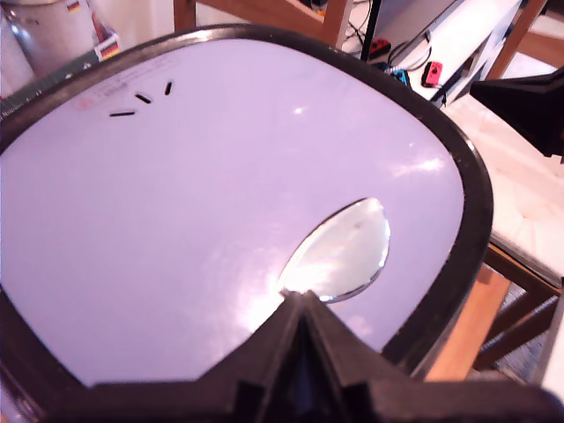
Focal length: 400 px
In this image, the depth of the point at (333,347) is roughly 9.2 cm.
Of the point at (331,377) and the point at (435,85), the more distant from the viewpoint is the point at (435,85).
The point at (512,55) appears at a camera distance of 91.5 cm.
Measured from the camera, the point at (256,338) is 9.7 cm away.
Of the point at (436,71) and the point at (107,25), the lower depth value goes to the point at (107,25).
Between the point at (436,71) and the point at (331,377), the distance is 121.0 cm.
